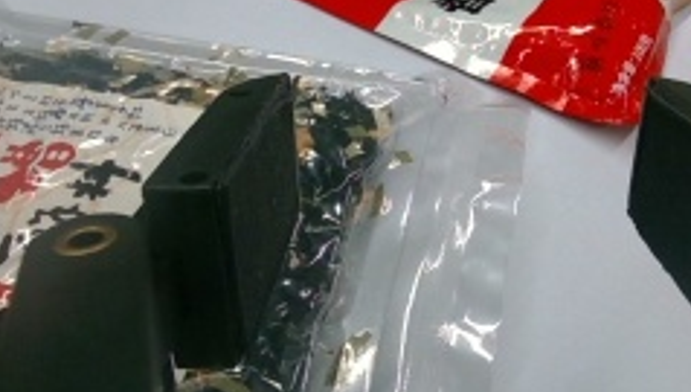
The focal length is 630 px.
Query: Looking at this photo, would you say the spot at pixel [474, 193] is nearer to the camera than the spot at pixel [619, 323]? (yes/no)
Result: No.
Query: Tell me the distance between the camera and the spot at pixel [526, 114]. (in cm) Reply in plain English.
Result: The spot at pixel [526, 114] has a depth from the camera of 24.3 centimetres.
Query: what depth is the spot at pixel [567, 381] at
(in cm) Reply in plain English.
Result: The image puts the spot at pixel [567, 381] at a depth of 18.1 centimetres.
